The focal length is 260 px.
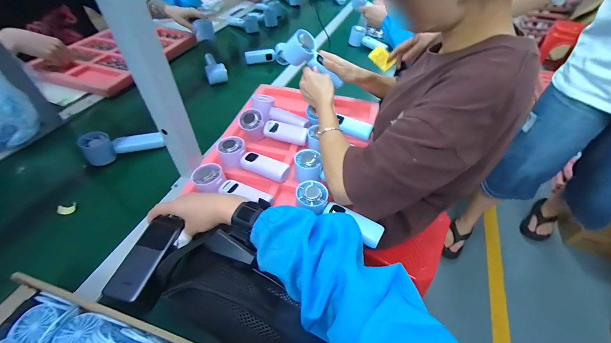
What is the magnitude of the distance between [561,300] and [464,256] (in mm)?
416

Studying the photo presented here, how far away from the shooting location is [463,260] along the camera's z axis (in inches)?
47.19

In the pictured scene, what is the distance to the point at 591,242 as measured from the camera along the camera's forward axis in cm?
121.1

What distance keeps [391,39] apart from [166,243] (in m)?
1.03

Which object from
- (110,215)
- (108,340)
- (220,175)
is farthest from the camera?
(110,215)

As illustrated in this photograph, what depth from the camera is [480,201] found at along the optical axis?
1194 millimetres

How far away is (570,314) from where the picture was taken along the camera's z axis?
1.09 metres

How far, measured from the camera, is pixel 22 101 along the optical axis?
628 mm

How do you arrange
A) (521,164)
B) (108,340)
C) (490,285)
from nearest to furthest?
(108,340), (521,164), (490,285)

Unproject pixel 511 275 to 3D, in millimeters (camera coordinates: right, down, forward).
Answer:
(1001, 504, 1275)

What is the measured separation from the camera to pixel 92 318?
0.34 m

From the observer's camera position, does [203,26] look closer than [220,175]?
No

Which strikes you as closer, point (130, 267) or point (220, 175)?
point (130, 267)

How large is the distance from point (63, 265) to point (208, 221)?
0.34 m

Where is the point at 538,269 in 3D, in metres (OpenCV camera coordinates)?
(1.099, 0.461, 1.240)

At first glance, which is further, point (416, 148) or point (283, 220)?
point (416, 148)

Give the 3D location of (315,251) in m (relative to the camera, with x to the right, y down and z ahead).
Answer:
(0.012, 0.093, 0.307)

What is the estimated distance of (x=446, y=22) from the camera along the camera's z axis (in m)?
0.39

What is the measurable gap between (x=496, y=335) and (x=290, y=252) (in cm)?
117.4

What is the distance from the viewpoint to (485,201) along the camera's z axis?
1189mm

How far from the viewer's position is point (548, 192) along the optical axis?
1.50m

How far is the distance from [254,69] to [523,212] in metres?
1.52

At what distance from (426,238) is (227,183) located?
0.59 m
